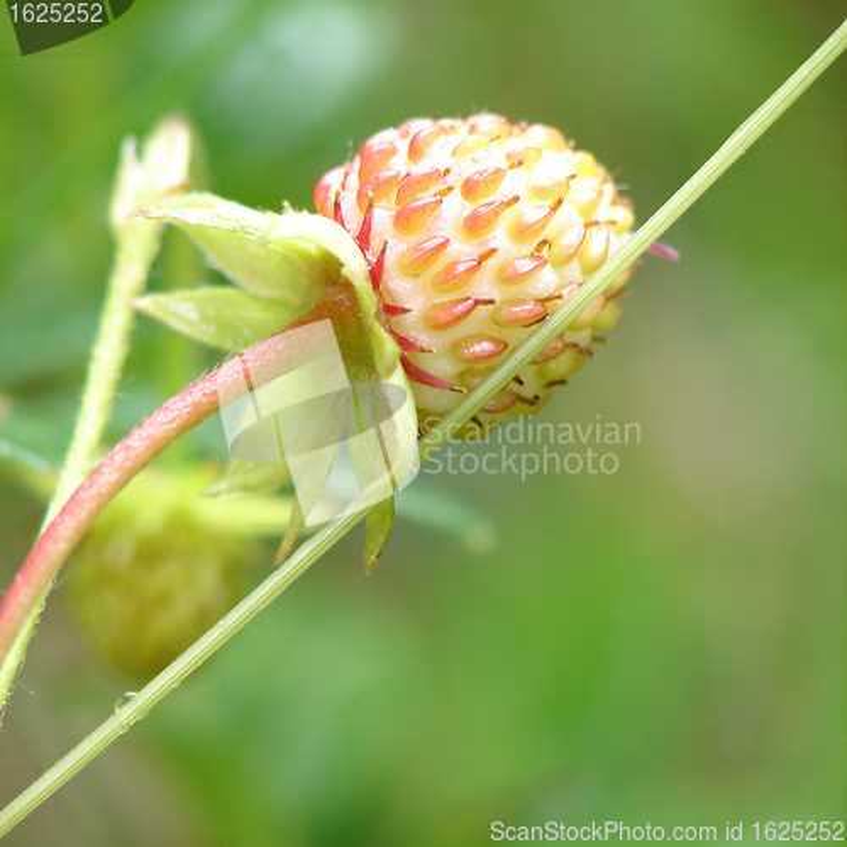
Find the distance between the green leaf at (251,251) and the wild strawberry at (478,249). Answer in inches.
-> 0.3 inches
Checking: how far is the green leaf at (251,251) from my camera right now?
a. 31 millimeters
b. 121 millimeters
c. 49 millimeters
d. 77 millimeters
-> c
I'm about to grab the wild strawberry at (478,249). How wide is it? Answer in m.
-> 0.011 meters
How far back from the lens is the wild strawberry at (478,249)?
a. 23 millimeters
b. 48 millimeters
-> b
